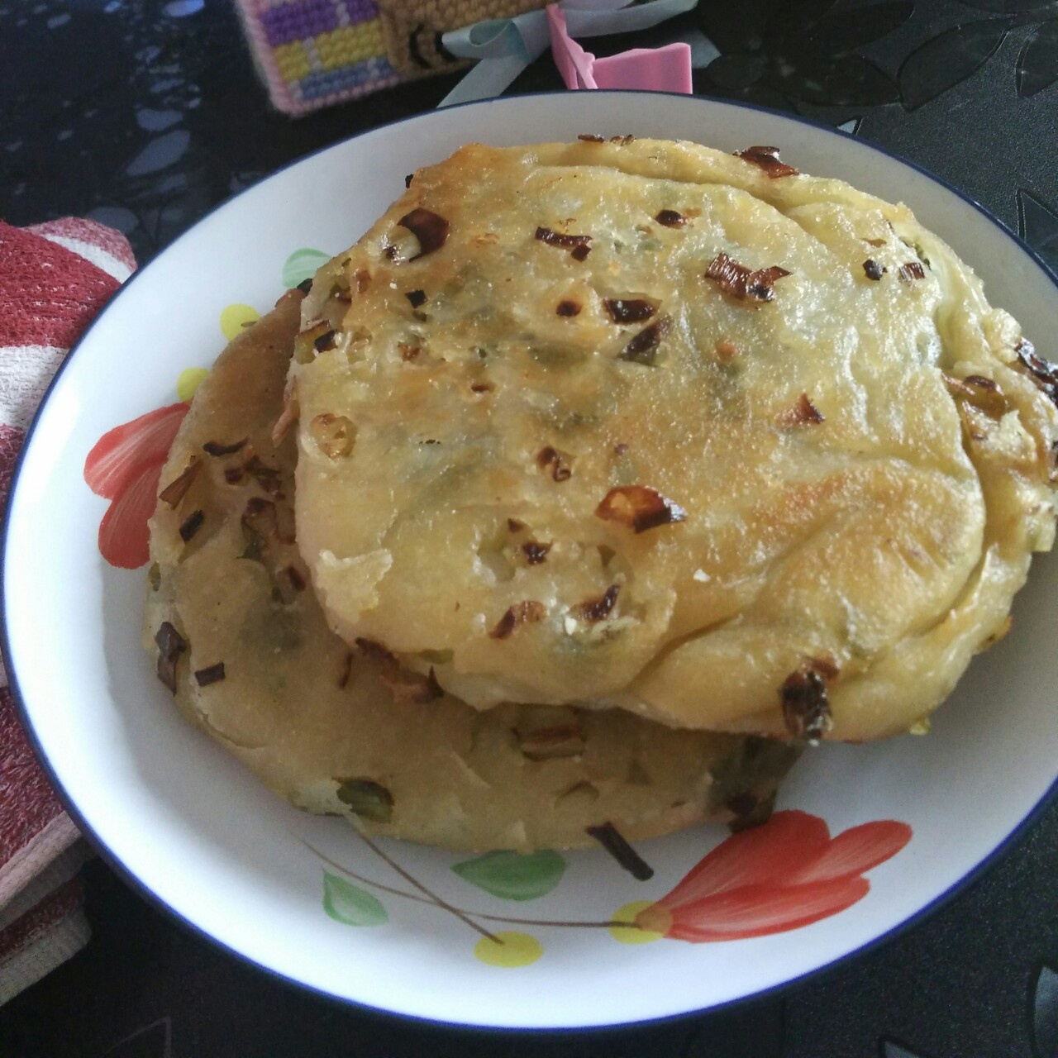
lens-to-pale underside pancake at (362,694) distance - 287 mm
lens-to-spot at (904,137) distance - 412 mm
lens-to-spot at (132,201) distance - 428 mm
